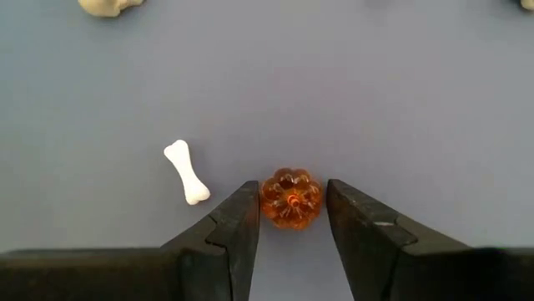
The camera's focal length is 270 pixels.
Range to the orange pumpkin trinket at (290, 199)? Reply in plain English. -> The distance from the camera to the orange pumpkin trinket at (290, 199) is 10.0 cm.
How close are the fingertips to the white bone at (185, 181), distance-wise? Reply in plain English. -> From the end effector fingertips to the white bone at (185, 181) it is 4.2 cm.
